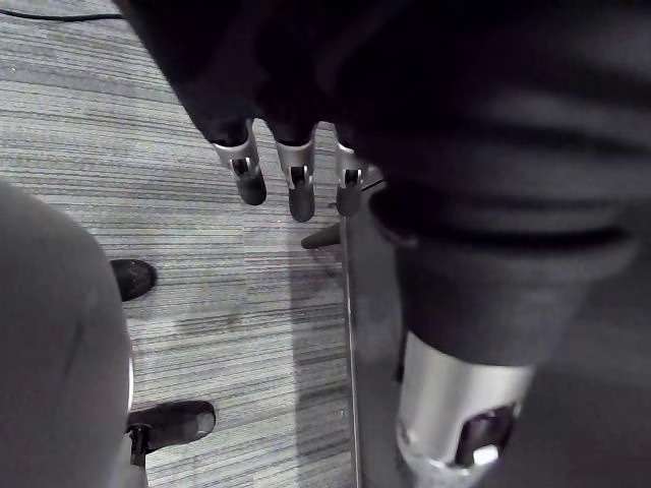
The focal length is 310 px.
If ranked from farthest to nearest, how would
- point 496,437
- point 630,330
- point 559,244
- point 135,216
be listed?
point 135,216, point 630,330, point 496,437, point 559,244

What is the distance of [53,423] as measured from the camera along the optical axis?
14.3 cm

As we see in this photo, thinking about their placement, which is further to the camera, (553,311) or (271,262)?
(271,262)

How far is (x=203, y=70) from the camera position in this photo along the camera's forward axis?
72 mm

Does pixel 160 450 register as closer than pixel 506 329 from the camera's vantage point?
No

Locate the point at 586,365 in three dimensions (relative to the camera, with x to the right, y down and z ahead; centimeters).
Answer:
(14.8, 6.4, 18.0)

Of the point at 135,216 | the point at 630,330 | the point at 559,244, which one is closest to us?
the point at 559,244

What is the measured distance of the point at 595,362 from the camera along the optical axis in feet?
0.576

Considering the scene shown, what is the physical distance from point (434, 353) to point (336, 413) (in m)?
0.595

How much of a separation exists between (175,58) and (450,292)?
0.081 metres

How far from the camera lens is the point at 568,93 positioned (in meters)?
0.047

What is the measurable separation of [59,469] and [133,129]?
495mm

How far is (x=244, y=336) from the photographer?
0.536 meters

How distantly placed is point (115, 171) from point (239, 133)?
1.601 ft

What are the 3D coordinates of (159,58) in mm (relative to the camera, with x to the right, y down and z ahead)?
(-41, -46, 72)

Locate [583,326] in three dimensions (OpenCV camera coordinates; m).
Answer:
(0.146, 0.042, 0.180)

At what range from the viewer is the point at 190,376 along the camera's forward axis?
1.654 ft

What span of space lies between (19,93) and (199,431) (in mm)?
574

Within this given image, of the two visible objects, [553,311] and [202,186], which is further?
[202,186]

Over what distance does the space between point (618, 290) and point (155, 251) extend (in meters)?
0.544

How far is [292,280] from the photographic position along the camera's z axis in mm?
569

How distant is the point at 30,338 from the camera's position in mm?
135

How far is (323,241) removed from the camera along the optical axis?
556mm
